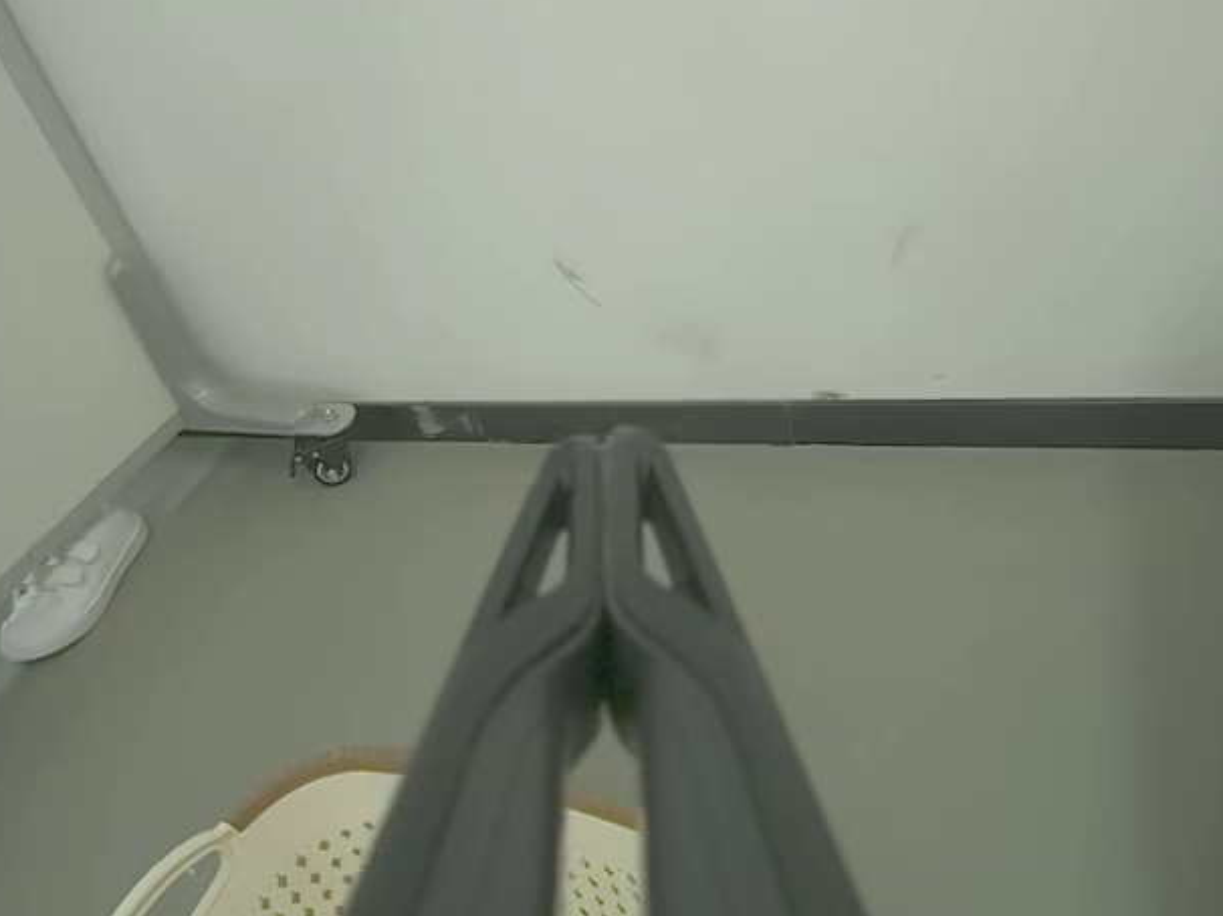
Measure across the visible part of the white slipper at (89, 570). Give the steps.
Actual size ≈ 16.8 cm
Edge pixels: (4, 656), (141, 519)
Size in pixels = √((141 − 4)² + (656 − 519)²) = 194 px
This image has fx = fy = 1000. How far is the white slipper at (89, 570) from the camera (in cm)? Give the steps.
Depth = focal length × actual size ÷ size in pixels = 1000 × 16.8 ÷ 194 = 86.6 cm
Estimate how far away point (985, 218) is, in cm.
64.4
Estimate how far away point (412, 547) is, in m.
0.846
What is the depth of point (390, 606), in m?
0.795
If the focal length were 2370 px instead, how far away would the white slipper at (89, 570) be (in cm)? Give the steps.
Depth = focal length × actual size ÷ size in pixels = 2370 × 16.8 ÷ 194 = 205.2 cm
